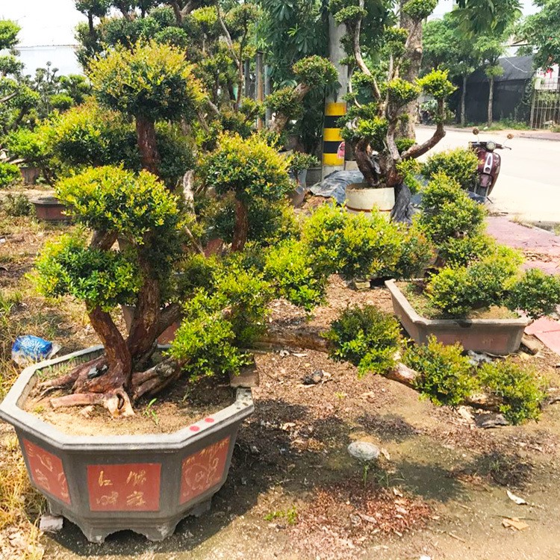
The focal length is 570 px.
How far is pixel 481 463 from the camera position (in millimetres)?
3422

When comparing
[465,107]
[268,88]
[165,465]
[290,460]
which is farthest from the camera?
[465,107]

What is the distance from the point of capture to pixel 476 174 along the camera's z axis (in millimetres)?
5375

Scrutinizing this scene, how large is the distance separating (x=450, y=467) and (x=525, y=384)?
89cm

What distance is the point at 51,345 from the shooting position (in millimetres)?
4500

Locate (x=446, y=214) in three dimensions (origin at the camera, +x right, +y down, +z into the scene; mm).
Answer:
(1378, -542, 4688)

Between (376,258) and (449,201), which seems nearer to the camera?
(376,258)

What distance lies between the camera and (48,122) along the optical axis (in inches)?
118

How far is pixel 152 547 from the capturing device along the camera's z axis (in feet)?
8.74

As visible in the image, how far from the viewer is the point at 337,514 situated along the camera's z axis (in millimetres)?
2896

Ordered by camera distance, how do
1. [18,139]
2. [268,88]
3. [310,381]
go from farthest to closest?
[268,88] > [18,139] > [310,381]

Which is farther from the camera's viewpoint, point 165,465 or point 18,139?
point 18,139

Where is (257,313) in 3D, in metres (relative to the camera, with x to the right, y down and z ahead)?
(-0.11, 0.16, 2.73)

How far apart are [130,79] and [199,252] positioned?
118 centimetres

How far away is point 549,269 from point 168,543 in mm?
5928

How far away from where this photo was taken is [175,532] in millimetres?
2764

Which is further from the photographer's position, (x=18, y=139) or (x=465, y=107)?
(x=465, y=107)

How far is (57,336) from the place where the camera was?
494cm

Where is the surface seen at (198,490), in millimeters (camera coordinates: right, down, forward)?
(-391, 1005, 2703)

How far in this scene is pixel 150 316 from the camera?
9.87ft

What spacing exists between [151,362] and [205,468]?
82 cm

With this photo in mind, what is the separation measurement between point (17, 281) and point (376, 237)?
487 centimetres

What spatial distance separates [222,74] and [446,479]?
5.17m
